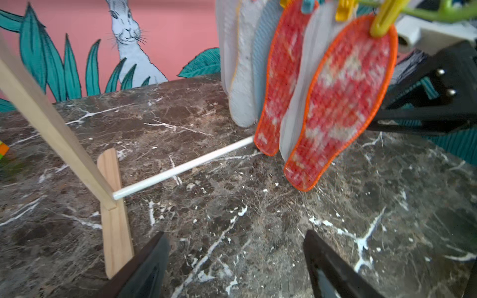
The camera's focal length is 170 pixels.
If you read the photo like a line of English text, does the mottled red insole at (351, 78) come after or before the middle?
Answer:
After.
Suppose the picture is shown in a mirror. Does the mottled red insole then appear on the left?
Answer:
Yes.
